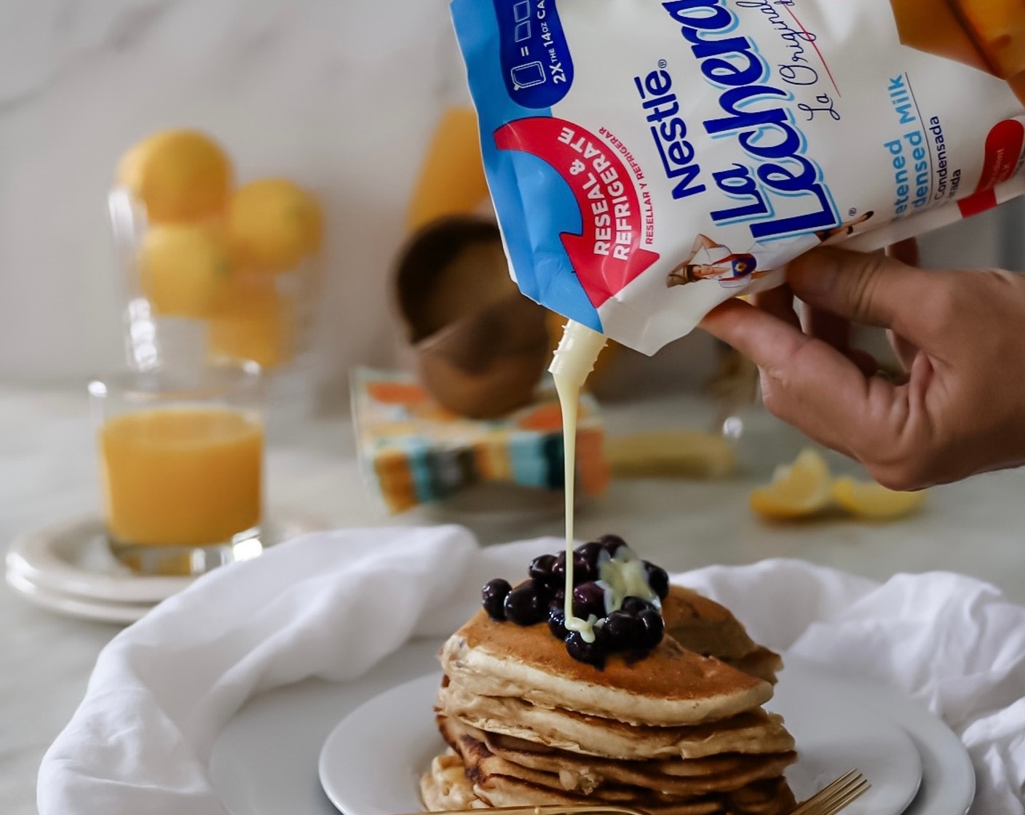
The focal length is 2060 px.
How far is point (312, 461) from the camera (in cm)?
109.9
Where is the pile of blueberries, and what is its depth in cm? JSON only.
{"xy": [585, 603], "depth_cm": 66.4}
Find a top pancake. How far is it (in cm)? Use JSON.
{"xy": [595, 687], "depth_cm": 64.0}
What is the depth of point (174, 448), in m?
0.904
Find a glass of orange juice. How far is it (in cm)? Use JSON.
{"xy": [181, 466], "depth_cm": 90.3}
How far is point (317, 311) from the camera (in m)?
1.219
